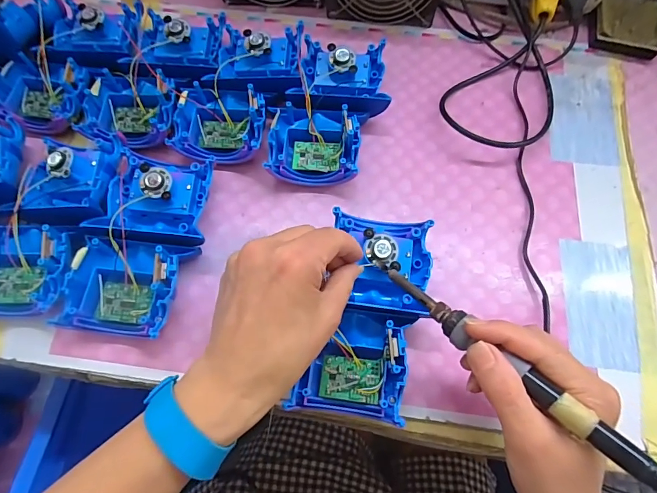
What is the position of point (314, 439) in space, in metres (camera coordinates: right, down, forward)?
(-0.017, 0.236, 0.488)

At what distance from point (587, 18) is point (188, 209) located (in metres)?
0.477

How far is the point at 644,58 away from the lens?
43.5cm

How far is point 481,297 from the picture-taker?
33.5 centimetres

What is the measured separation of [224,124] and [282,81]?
0.236 ft

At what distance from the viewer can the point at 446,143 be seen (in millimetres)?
396

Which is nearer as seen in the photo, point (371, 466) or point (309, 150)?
point (309, 150)

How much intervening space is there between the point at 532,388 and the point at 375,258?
0.133 metres

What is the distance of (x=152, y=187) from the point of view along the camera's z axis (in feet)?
1.073

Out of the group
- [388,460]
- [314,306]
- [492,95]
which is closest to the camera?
[314,306]

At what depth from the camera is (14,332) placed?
12.72 inches

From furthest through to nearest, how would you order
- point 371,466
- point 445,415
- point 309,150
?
point 371,466 > point 309,150 > point 445,415

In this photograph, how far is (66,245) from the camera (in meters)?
0.322

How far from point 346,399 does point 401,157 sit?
0.226m

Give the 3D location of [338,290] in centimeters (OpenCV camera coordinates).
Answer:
(0.6, 2.8, 25.5)

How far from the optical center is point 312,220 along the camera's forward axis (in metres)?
0.362

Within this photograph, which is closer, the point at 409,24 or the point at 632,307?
the point at 632,307

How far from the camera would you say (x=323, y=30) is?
454 mm

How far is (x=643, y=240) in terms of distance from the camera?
0.349 meters

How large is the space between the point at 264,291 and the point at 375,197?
0.620 feet

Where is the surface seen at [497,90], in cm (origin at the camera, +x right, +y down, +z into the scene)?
(17.6, -16.2, 41.3)

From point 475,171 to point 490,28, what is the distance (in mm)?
191

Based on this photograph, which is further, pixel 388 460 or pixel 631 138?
pixel 388 460
